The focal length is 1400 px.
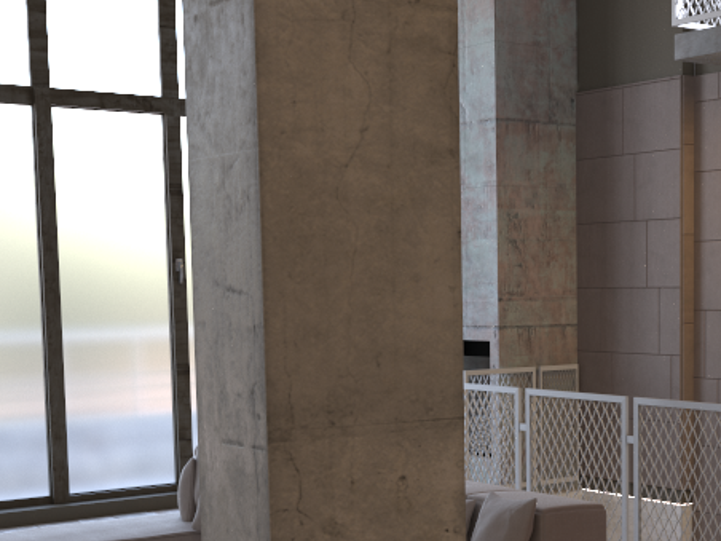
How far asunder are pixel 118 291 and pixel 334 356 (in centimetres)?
774

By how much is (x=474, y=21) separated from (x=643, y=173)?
1.75 meters

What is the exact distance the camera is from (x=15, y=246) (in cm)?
1027

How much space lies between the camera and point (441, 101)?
3281mm

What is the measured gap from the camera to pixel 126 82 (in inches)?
423

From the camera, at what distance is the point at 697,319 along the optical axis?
33.3 ft

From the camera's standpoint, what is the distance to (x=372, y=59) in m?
3.18

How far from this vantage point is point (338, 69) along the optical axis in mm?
3136

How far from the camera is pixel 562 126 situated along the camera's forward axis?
11.0 metres

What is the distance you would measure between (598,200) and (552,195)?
366 mm

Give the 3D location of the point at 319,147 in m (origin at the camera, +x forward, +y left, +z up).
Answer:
(3.11, 0.08, 0.26)

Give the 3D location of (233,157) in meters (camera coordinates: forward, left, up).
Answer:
(3.12, 0.27, 0.24)

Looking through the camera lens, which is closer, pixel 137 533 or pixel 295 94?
pixel 295 94

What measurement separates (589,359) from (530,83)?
218 cm

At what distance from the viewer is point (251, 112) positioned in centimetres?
305

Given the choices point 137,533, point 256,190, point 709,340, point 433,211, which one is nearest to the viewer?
point 256,190

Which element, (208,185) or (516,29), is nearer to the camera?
(208,185)

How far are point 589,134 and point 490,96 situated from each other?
87cm

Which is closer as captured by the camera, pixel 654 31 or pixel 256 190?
pixel 256 190

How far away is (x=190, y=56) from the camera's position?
3283 mm

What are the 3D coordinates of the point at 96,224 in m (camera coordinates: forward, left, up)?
(10.59, 1.90, 0.32)

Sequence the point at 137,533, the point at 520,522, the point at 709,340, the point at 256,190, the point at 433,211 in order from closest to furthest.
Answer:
the point at 256,190 → the point at 433,211 → the point at 520,522 → the point at 137,533 → the point at 709,340

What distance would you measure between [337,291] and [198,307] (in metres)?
0.36
